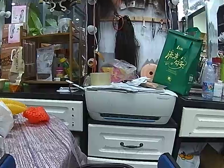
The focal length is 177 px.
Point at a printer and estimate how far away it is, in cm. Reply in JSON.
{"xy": [131, 104], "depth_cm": 73.8}
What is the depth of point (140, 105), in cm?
72.9
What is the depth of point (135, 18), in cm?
104.6
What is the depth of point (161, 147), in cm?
78.6
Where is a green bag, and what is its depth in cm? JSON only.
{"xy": [178, 63], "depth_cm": 76.7}
